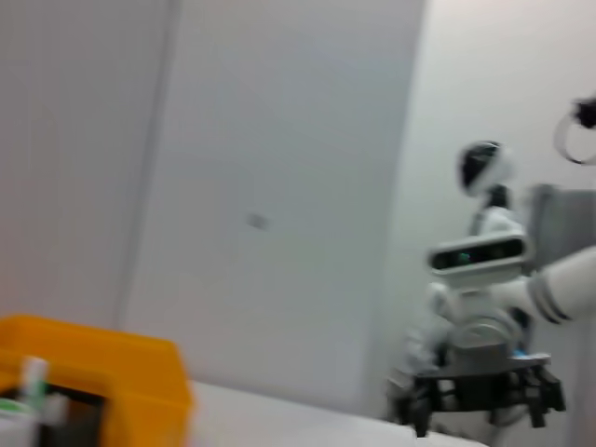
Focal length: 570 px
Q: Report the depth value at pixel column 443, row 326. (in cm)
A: 218.8 cm
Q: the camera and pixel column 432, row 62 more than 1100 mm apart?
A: yes
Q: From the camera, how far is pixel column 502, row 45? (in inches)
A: 94.6 in
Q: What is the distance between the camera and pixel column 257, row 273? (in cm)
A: 92.3 cm
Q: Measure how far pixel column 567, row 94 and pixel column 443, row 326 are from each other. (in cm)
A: 110.4 cm
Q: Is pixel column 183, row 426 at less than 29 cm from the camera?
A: no
